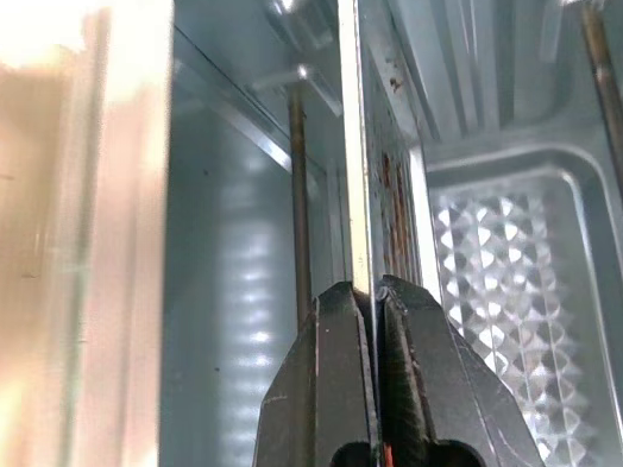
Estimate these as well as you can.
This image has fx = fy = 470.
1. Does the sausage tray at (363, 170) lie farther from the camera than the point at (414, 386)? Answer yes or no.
yes
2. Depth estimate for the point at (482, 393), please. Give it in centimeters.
6.2
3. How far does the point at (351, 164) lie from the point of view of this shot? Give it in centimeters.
9.2
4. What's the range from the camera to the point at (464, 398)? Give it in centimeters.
6.1
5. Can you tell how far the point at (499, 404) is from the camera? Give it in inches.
2.4
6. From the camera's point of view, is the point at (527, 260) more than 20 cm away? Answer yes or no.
yes
